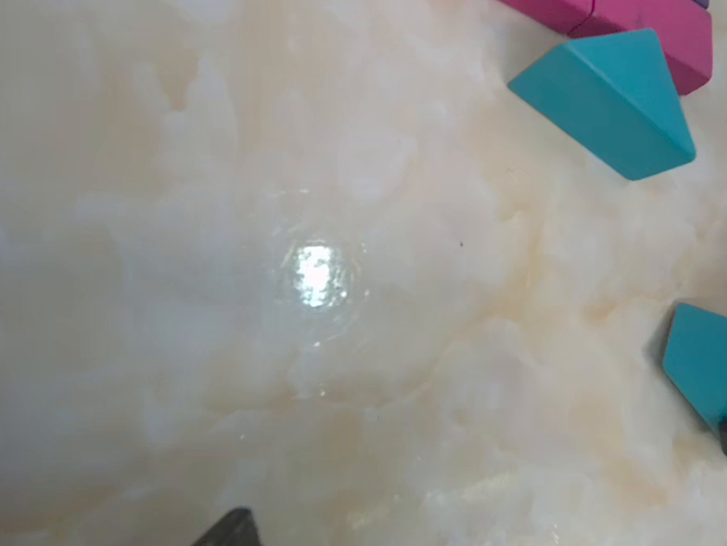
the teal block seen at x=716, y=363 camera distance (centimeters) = 15
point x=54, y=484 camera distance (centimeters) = 12
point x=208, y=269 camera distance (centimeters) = 13
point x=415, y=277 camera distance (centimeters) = 14
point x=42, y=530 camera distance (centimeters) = 12
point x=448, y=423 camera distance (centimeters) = 14
